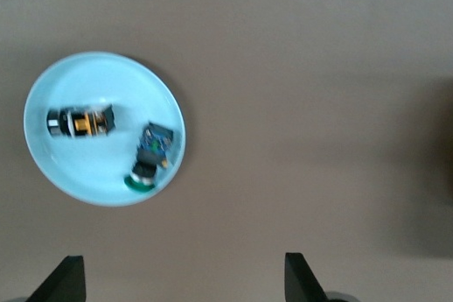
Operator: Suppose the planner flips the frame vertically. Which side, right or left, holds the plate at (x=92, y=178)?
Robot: left
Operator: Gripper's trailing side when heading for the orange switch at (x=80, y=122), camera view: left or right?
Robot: right
